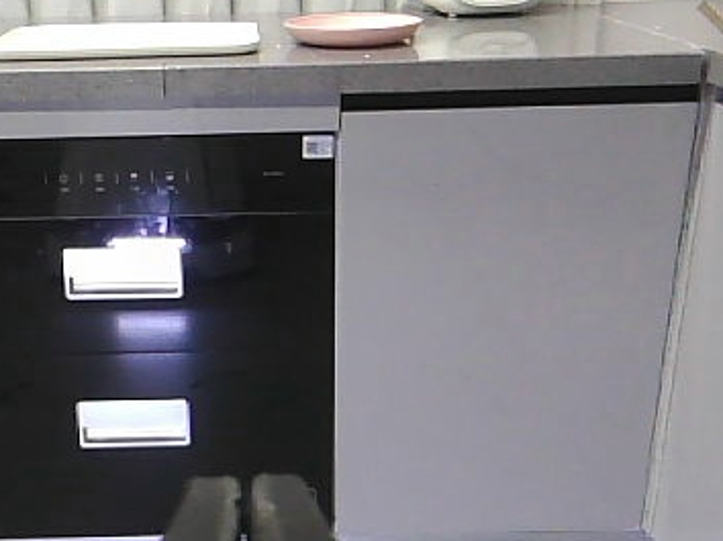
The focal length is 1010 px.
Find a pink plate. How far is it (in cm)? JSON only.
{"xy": [344, 33], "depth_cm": 136.2}
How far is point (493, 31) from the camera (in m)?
1.515
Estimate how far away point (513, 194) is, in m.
1.343
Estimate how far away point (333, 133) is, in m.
1.321
